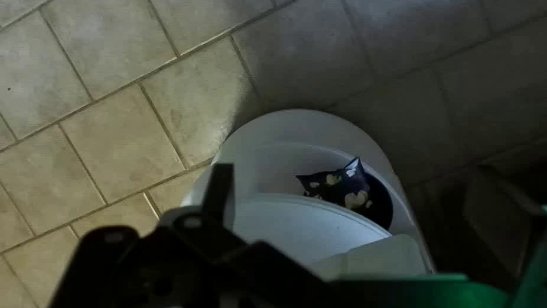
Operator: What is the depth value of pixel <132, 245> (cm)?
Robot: 10.6cm
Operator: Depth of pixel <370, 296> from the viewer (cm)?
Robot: 9.1cm
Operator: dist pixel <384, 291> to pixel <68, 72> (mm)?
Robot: 991mm
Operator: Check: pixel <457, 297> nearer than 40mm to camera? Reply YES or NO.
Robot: NO
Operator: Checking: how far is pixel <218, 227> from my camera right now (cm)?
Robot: 11.4cm
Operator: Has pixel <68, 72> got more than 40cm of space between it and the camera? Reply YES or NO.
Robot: YES
